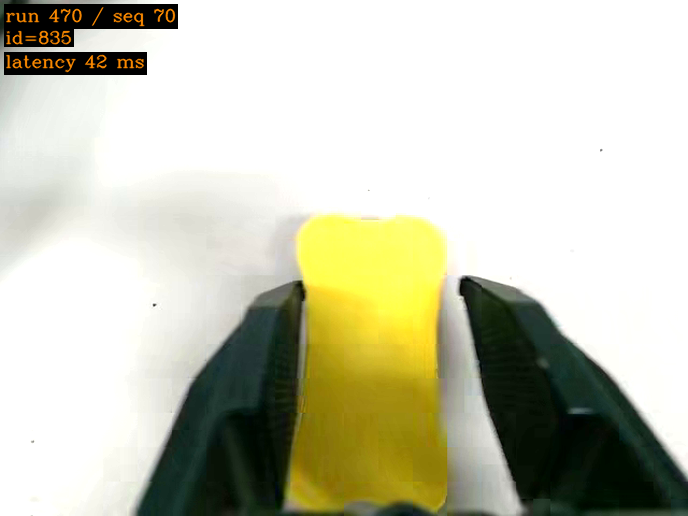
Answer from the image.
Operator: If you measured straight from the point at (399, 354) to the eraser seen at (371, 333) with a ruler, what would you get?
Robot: 0.008m
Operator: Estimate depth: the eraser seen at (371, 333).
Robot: 0.096m or so.
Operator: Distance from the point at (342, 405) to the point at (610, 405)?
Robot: approx 0.049m
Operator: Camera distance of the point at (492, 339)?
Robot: 0.083m, roughly.
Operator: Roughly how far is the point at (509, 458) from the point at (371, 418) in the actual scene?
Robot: Around 0.027m, point to point.
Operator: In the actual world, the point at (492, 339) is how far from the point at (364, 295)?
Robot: That's roughly 0.030m.
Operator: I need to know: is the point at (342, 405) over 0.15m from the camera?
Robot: No
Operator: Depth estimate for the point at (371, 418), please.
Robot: Its depth is about 0.088m.
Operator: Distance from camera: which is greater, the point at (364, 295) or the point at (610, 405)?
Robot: Looks like the point at (364, 295).
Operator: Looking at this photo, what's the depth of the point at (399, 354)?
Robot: Its depth is about 0.094m.
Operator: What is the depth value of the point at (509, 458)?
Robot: It's 0.075m away.
